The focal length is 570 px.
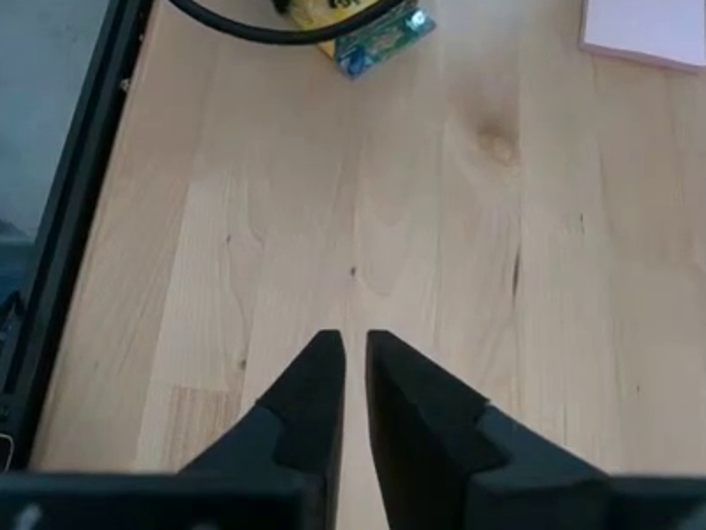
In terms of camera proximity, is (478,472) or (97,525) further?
(478,472)

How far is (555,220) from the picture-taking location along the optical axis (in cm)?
33.7

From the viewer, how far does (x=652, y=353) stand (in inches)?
12.32

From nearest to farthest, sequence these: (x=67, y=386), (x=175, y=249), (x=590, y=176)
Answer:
(x=67, y=386) < (x=175, y=249) < (x=590, y=176)

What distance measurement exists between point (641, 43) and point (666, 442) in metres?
0.247

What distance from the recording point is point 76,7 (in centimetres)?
138.5

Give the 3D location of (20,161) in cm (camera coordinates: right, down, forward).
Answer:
(-73.6, -23.0, 120.8)

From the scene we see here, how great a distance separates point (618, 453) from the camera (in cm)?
29.2

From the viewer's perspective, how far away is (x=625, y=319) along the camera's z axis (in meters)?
0.319

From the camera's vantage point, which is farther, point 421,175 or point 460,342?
point 421,175

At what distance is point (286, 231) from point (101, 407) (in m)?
0.133

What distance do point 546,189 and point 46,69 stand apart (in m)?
1.346

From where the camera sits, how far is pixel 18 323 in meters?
0.279

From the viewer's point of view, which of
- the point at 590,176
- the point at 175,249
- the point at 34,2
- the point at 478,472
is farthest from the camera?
the point at 34,2

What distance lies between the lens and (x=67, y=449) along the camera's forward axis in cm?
26.5

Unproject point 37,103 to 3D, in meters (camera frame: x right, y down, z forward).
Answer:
(-0.730, -0.376, 1.269)

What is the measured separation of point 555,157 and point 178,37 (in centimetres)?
24.6

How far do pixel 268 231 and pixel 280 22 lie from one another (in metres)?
0.150

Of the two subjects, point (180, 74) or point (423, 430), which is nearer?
point (423, 430)

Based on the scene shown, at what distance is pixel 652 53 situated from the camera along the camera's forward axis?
0.380 meters

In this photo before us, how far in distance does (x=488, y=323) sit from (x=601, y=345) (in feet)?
0.195

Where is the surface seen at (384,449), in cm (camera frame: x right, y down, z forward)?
(0.5, 3.0, 9.4)

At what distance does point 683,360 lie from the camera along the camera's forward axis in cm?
31.4
